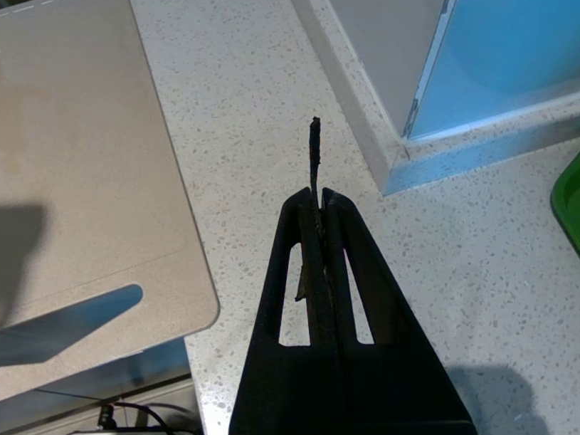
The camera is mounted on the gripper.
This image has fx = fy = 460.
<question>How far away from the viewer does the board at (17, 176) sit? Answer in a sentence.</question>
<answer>The z-distance from the camera to the board at (17, 176) is 38.3 centimetres.</answer>
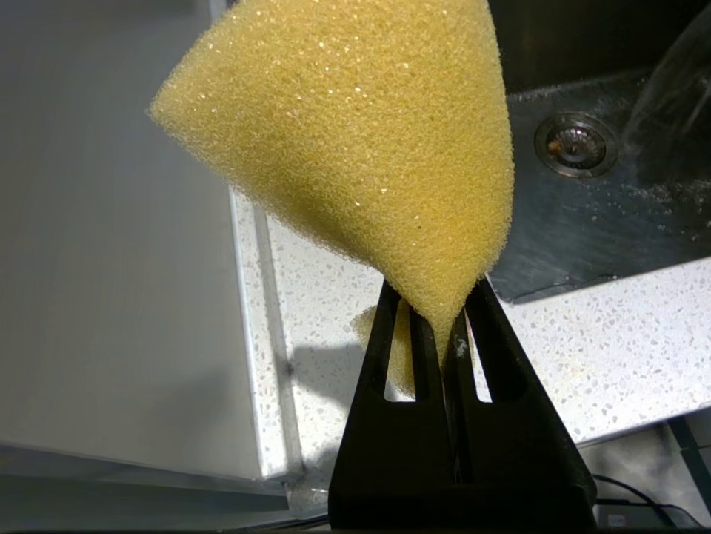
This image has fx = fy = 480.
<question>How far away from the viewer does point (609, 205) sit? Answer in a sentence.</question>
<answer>The z-distance from the camera to point (609, 205) is 62.8 centimetres.</answer>
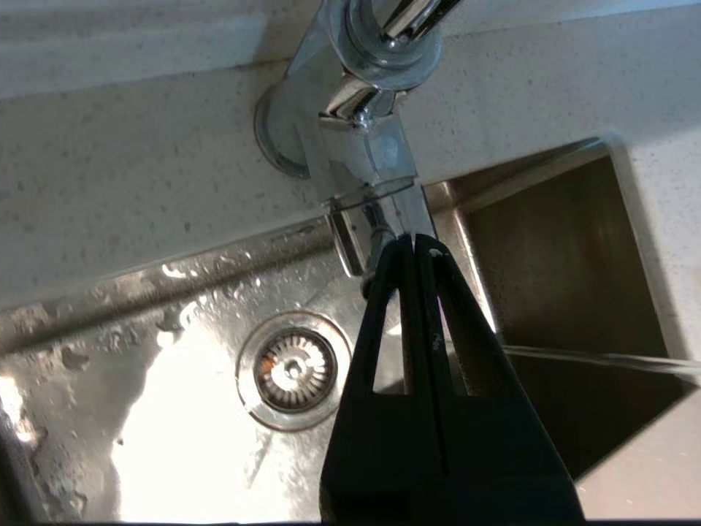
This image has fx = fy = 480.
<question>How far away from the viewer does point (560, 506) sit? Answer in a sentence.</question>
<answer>The z-distance from the camera to point (560, 506) is 6.8 centimetres.</answer>
